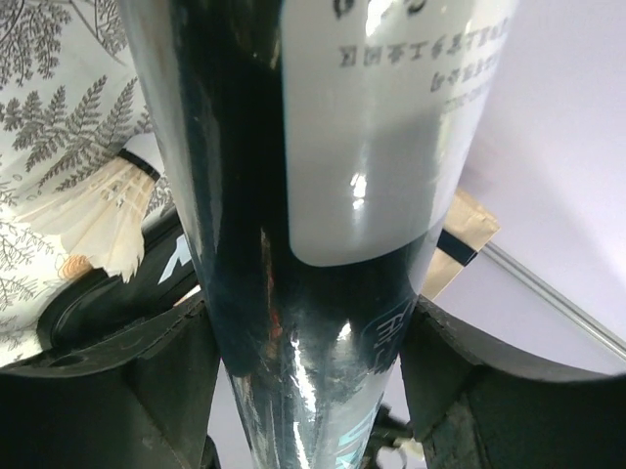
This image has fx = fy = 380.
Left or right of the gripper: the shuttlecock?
Left.
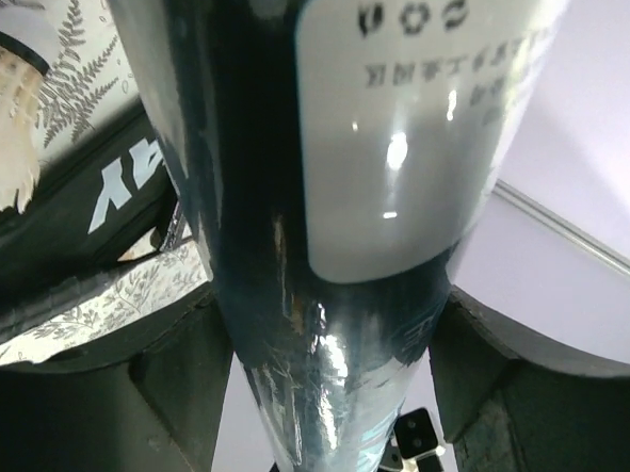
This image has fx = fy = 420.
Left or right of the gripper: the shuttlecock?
Left.
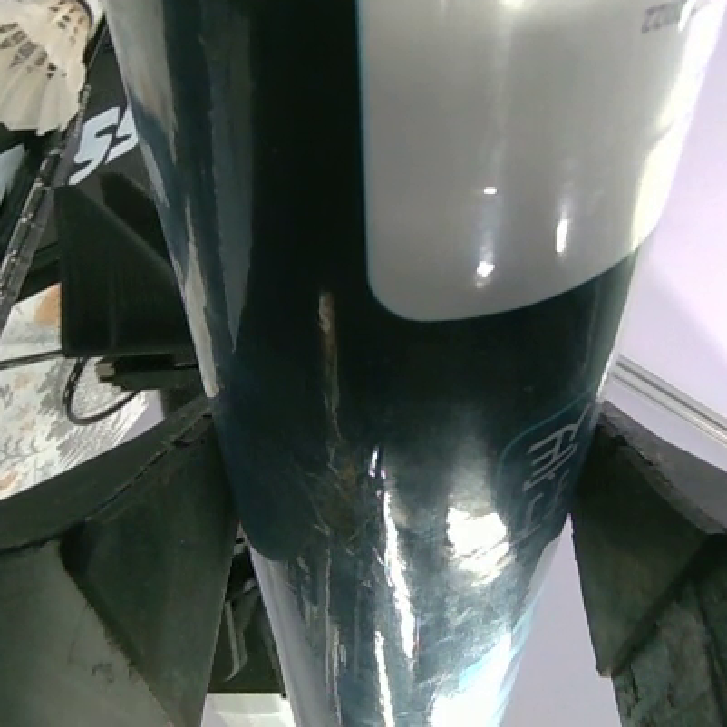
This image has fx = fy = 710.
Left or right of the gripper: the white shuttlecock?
Left.
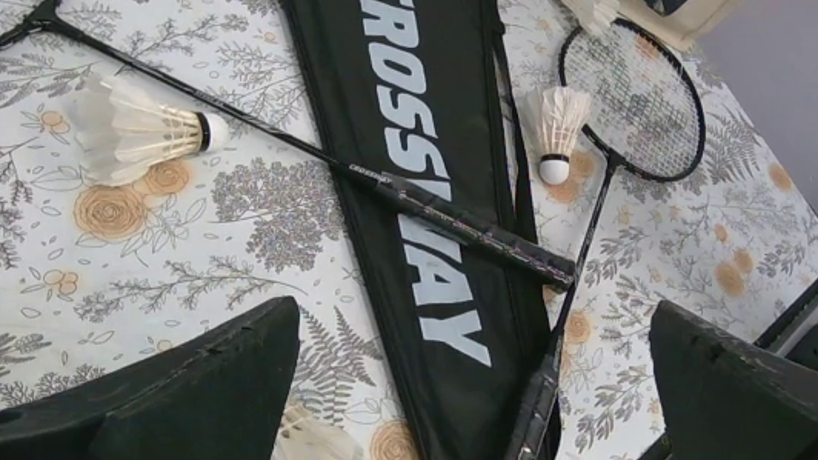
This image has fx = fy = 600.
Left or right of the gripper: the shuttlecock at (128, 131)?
Left.
